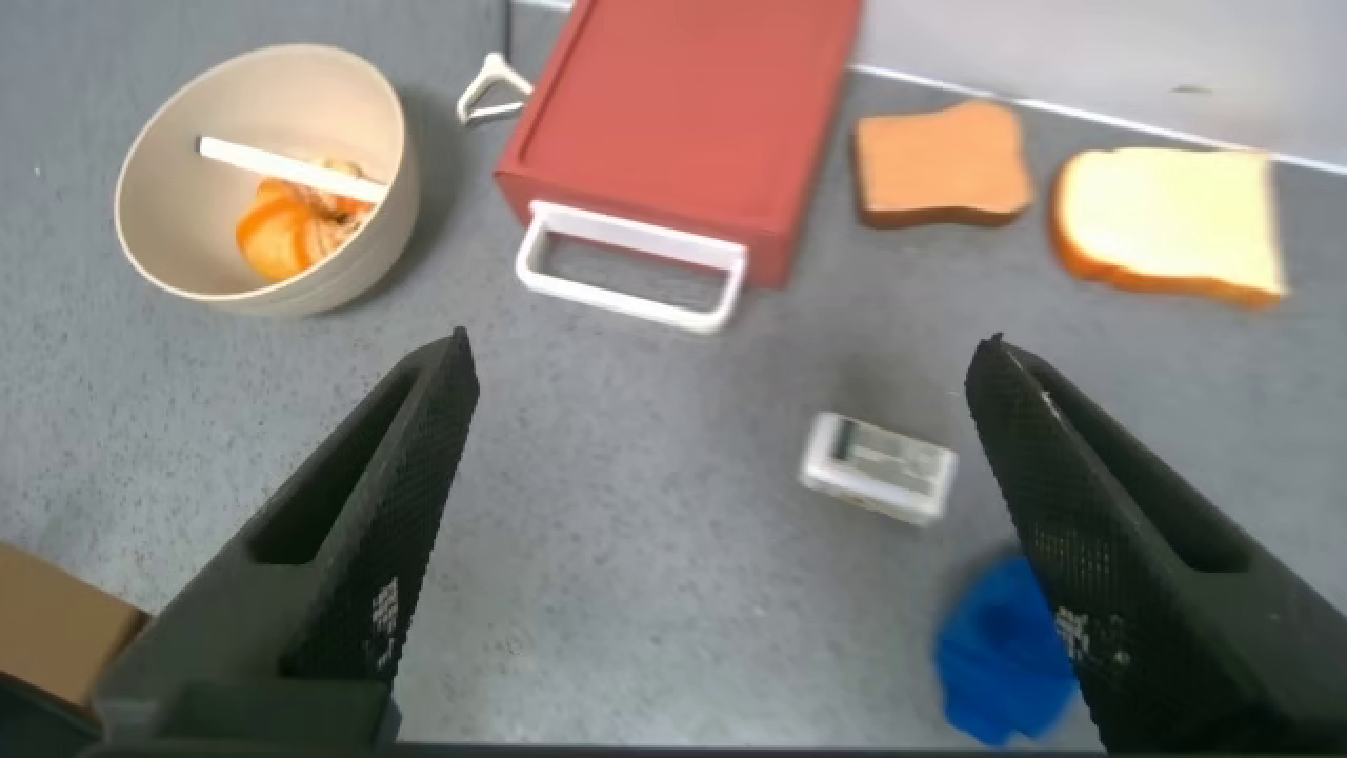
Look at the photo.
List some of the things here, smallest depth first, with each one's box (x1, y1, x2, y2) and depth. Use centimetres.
- blue cloth: [934, 556, 1078, 747]; 33.8 cm
- white digital timer: [800, 413, 958, 526]; 38.8 cm
- bread slice: [1052, 147, 1288, 307]; 44.4 cm
- bread slice: [855, 101, 1033, 227]; 46.5 cm
- beige bowl: [114, 44, 419, 316]; 46.9 cm
- brown cardboard box: [0, 543, 147, 707]; 47.3 cm
- white plastic stick: [198, 137, 387, 204]; 48.8 cm
- white plastic hook: [457, 53, 532, 126]; 55.3 cm

